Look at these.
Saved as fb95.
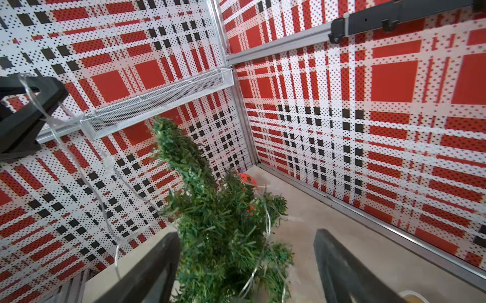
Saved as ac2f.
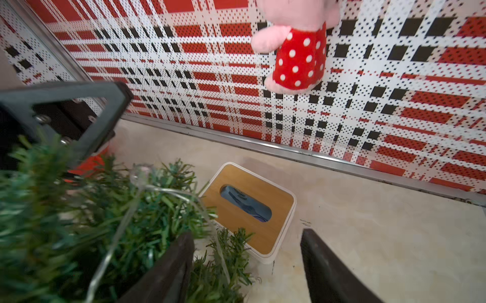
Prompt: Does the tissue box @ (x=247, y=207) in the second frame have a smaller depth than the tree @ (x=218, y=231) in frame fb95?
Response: No.

